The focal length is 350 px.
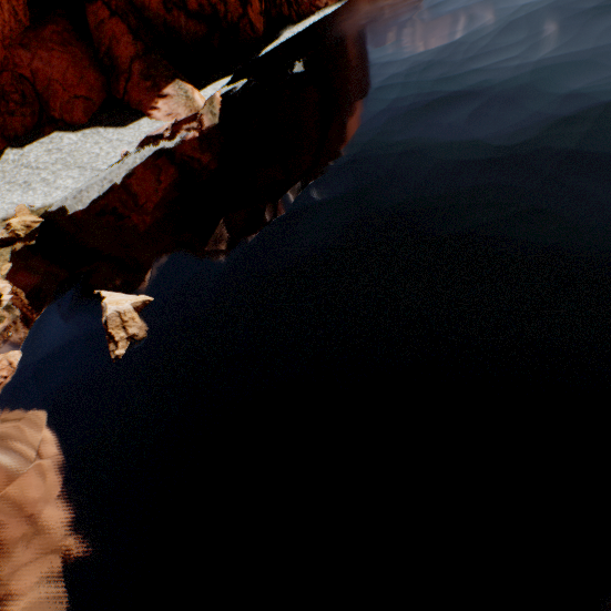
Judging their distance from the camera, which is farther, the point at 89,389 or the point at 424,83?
the point at 424,83

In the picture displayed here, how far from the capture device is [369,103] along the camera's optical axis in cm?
1686

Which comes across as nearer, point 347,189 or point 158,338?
point 158,338

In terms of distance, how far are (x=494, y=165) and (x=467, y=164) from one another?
793 millimetres

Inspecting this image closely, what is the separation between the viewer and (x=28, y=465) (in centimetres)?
920

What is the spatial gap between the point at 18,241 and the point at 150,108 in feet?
41.3

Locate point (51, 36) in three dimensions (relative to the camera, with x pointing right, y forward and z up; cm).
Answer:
(-1810, 2551, 1913)

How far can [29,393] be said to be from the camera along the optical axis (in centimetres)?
1104

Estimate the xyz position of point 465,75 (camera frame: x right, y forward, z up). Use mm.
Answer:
(6805, 15671, 9796)

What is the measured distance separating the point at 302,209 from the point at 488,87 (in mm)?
9070

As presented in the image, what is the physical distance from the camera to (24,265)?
56.3 ft

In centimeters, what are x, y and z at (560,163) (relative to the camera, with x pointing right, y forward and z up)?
(729, 1047, 405)

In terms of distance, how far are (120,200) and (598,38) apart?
870 inches

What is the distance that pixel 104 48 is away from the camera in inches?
1018

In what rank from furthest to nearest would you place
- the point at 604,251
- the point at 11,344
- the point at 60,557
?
the point at 11,344
the point at 604,251
the point at 60,557

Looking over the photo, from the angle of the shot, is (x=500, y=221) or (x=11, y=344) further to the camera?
(x=11, y=344)

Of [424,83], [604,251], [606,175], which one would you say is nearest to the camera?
[604,251]

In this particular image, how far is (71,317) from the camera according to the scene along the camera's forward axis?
42.8ft

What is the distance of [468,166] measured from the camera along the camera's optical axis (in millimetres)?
11639

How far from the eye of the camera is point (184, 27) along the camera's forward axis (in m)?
27.8

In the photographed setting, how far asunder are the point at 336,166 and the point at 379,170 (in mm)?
1897

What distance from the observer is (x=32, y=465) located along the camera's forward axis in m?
9.16

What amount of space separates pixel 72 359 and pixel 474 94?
1775 cm
